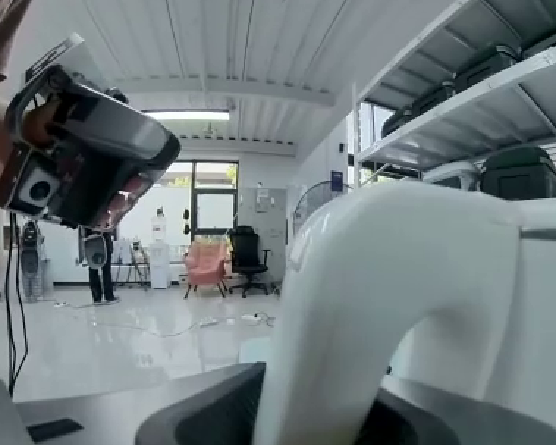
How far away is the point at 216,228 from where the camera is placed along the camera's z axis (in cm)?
460.4

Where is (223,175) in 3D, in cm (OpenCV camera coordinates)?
(-114.4, -99.6, 467.2)

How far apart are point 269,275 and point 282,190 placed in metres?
1.669

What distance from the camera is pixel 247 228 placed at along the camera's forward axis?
408.9 cm

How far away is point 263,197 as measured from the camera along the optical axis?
424.6 centimetres

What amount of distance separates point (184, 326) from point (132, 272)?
245.8 cm

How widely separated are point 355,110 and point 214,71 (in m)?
1.992

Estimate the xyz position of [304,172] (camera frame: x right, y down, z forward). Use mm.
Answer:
(565, -1104, 4833)

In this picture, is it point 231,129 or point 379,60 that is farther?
point 231,129

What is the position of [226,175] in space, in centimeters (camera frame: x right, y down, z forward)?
(-108.3, -99.6, 467.9)

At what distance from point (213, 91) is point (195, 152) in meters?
2.050

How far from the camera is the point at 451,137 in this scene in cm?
90.7

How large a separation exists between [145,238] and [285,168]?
324.1cm

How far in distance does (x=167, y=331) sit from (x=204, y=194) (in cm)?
296.4

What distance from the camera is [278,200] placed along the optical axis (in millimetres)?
4294

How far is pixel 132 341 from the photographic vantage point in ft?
6.466

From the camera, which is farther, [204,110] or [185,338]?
[204,110]

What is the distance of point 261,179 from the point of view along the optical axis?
15.224 ft

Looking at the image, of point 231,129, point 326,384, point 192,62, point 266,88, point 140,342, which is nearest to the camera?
point 326,384

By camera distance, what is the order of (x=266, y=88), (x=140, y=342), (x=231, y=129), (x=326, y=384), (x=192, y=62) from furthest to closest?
1. (x=231, y=129)
2. (x=266, y=88)
3. (x=192, y=62)
4. (x=140, y=342)
5. (x=326, y=384)

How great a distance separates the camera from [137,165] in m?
0.143

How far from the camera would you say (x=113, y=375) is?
1.372 m

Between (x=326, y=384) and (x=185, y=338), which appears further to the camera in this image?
(x=185, y=338)
